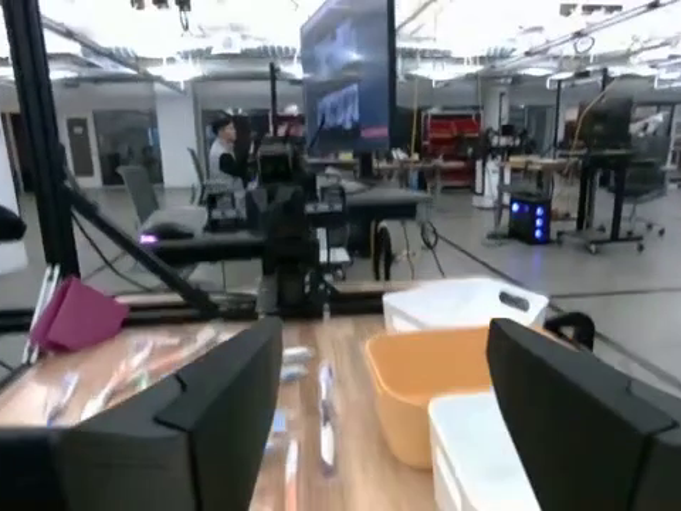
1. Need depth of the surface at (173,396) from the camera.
around 6.7 centimeters
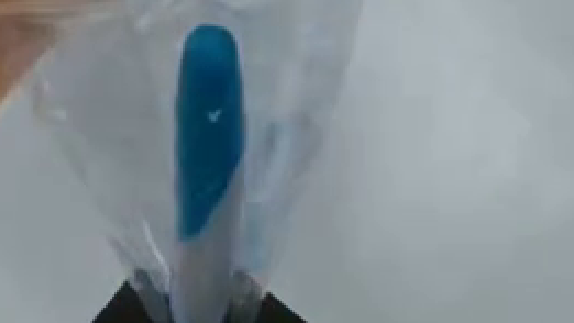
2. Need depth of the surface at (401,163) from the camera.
around 22.4 centimeters
